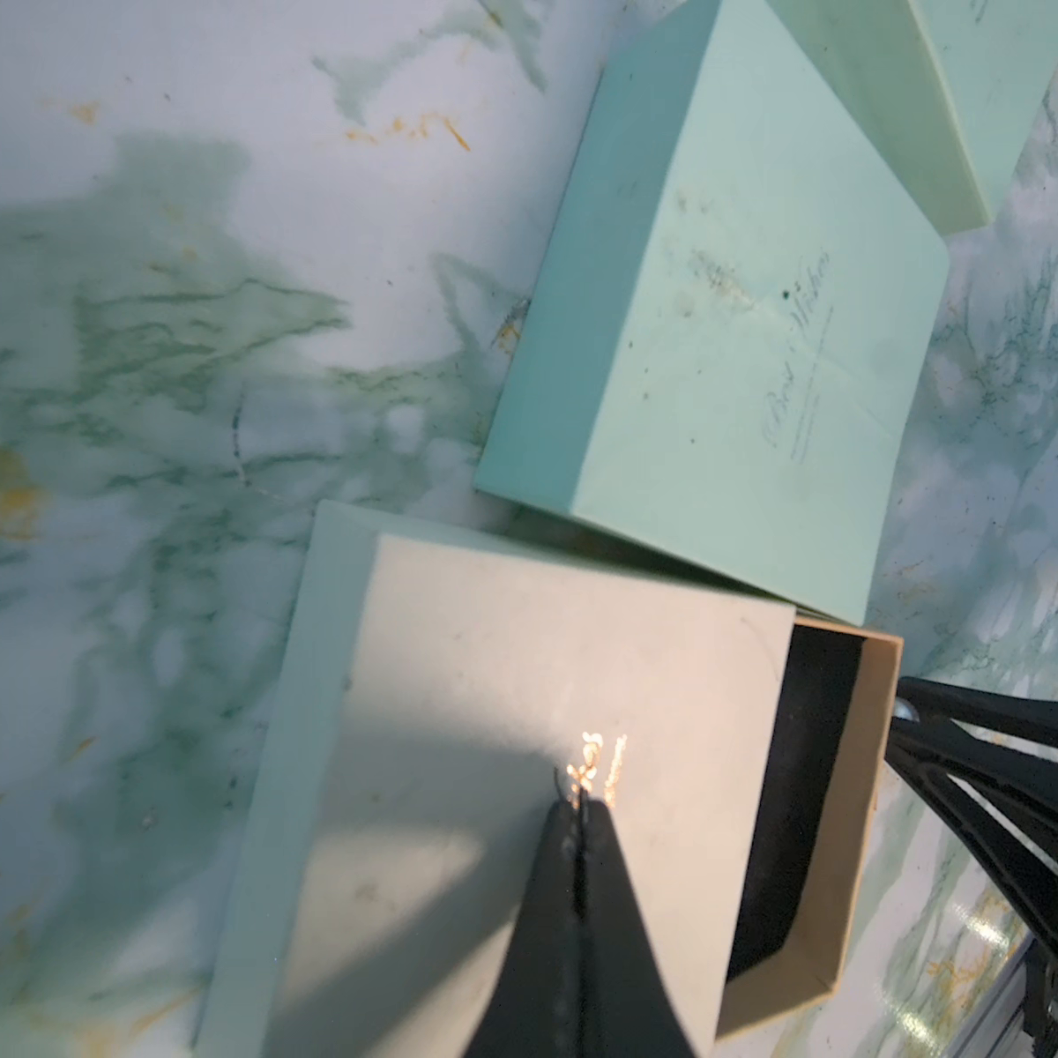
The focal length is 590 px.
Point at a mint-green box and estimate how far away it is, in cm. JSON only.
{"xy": [746, 262], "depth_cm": 10.8}
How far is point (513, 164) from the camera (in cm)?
11.8
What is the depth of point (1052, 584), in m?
0.312
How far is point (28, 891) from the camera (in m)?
0.086
